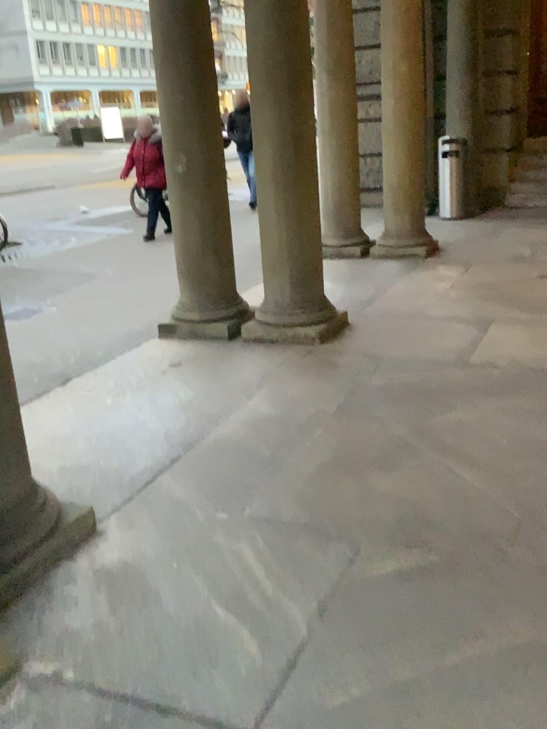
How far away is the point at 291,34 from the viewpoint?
463 centimetres

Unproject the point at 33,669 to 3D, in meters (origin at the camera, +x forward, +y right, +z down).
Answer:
(2.22, -0.67, 0.86)

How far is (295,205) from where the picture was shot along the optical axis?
4.87m

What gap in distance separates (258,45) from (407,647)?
378cm

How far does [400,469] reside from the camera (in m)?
3.22

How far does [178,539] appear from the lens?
2818 millimetres

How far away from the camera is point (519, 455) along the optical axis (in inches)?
128

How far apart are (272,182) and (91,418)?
1.92 m

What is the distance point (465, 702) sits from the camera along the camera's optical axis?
6.45 feet

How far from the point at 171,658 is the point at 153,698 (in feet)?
0.48

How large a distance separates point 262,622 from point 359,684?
0.38 metres

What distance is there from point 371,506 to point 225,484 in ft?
2.07

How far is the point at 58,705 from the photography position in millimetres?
2072

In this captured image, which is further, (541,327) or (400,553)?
(541,327)

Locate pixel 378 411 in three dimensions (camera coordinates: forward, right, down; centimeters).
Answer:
(385, 52, 24)

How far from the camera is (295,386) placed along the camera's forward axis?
430 centimetres

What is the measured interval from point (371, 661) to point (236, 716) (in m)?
0.39

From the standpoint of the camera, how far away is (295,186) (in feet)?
15.9

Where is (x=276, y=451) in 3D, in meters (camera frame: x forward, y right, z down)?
(3.50, 0.01, 0.39)
